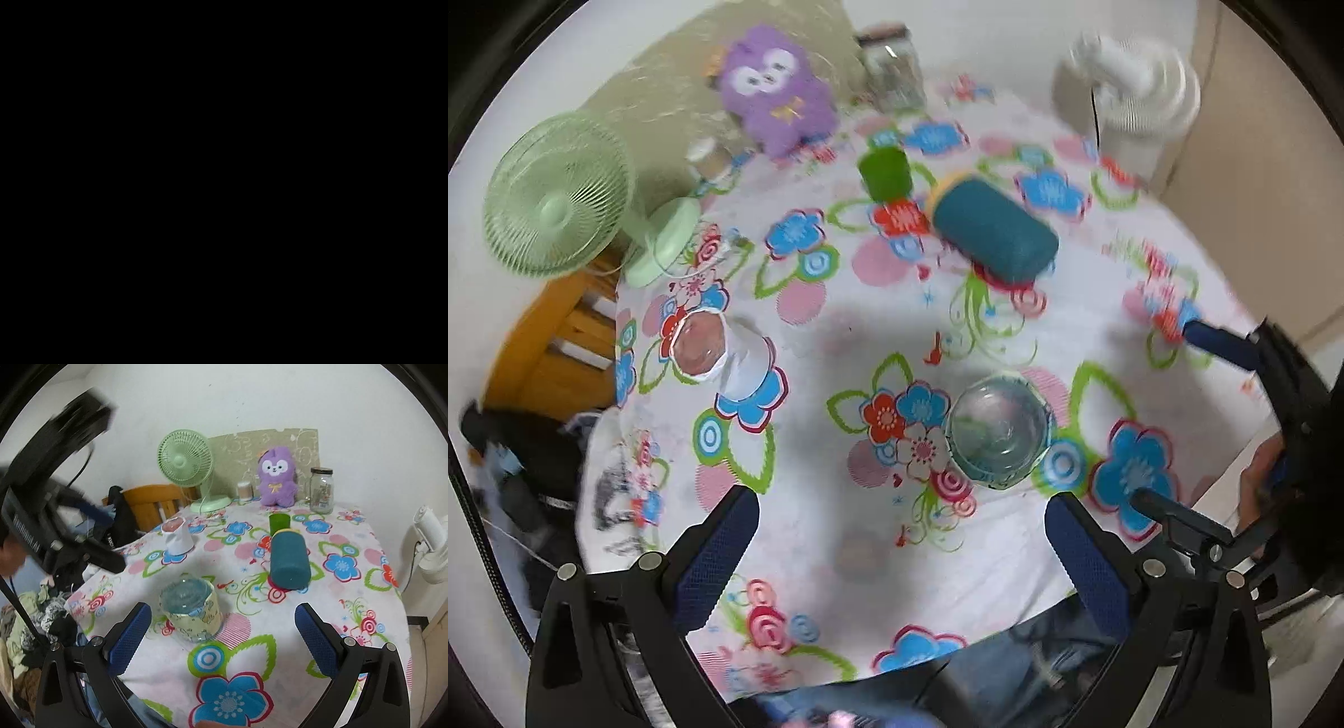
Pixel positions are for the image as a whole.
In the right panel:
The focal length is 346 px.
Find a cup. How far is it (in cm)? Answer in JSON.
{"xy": [1000, 432], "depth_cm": 18.1}
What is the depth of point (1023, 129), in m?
0.33
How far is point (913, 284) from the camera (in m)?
0.30
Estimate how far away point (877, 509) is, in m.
0.25
